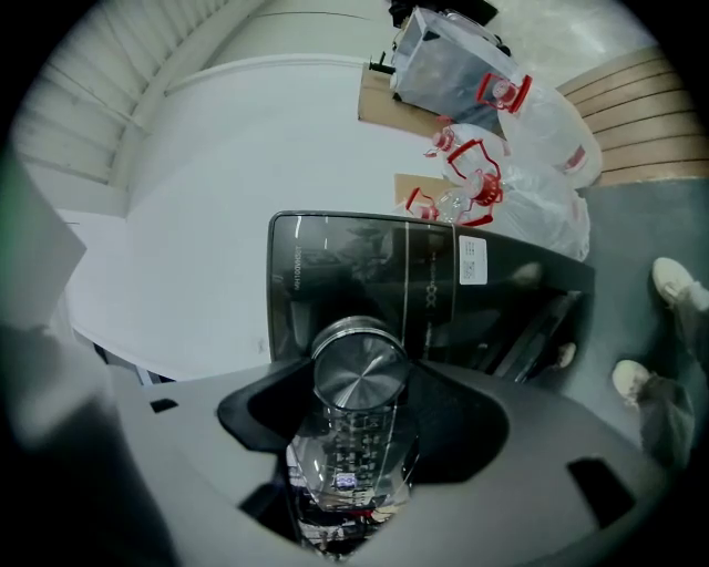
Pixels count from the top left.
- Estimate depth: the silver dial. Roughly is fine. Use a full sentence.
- In camera coordinates, the silver dial has a depth of 0.09 m.
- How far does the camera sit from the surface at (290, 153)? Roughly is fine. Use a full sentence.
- The surface at (290, 153) sits 0.70 m from the camera.
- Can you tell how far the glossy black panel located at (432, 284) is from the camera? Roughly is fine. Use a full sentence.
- Measured from the camera, the glossy black panel located at (432, 284) is 0.11 m away.
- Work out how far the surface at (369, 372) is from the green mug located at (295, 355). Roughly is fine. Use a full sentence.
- I can't find the green mug in this picture.
